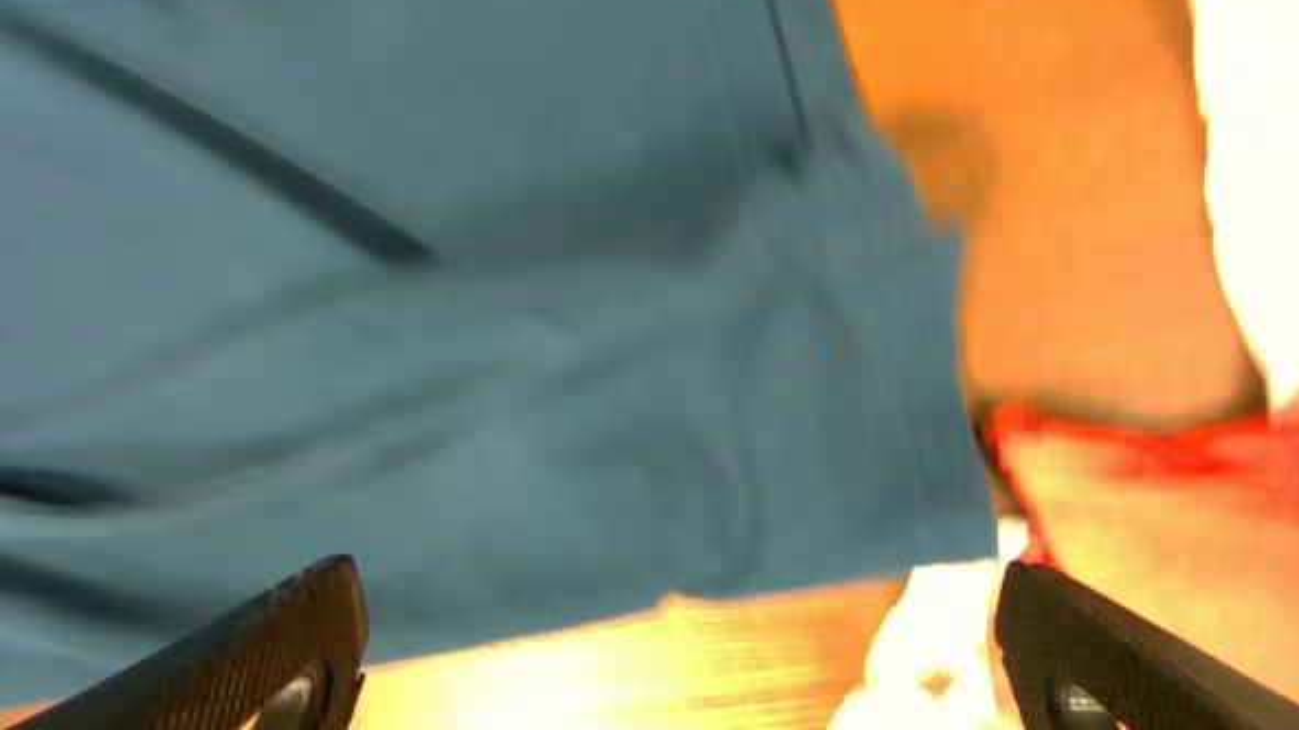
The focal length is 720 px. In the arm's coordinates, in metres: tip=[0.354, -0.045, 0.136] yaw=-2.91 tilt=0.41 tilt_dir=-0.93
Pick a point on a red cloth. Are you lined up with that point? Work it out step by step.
Red cloth: at (1227, 524)
Spot straight below the gripper: (774, 415)
Gap right in the image ≈ 0.130 m
Gap up in the image ≈ -0.024 m
Image right, in the arm's axes = (cos(yaw), sin(yaw)) = (cos(-2.91), sin(-2.91)) = (-0.973, -0.230)
Image up, in the arm's axes = (-sin(yaw), cos(yaw)) = (0.230, -0.973)
Move = gap right · image right + gap up · image up = 0.130 · (-0.973, -0.230) + (-0.024) · (0.230, -0.973) = (-0.132, -0.007) m
New position = tip + move = (0.354, -0.045) + (-0.132, -0.007) = (0.222, -0.052) m
Distance to move = √((-0.132)² + (-0.007)²) = 0.132 m
Lined up (within 0.02 m)? 0.132 ≥ 0.02, so no
